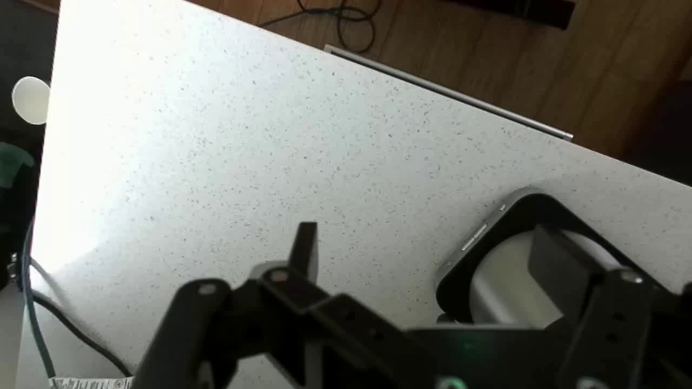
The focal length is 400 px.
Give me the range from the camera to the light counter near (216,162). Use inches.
18.3
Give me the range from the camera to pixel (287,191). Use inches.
18.5
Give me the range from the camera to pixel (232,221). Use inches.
19.1
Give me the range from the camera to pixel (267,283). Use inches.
4.4
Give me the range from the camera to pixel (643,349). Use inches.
3.3
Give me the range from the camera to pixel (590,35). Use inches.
46.7
